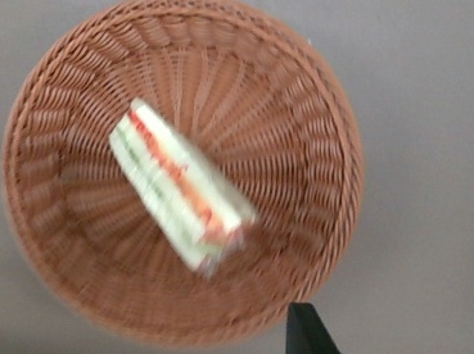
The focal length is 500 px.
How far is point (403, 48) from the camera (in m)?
0.432
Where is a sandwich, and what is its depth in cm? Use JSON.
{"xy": [180, 186], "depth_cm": 35.8}
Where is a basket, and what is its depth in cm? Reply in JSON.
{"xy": [63, 92], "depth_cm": 42.0}
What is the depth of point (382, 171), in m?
0.449
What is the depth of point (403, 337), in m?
0.474
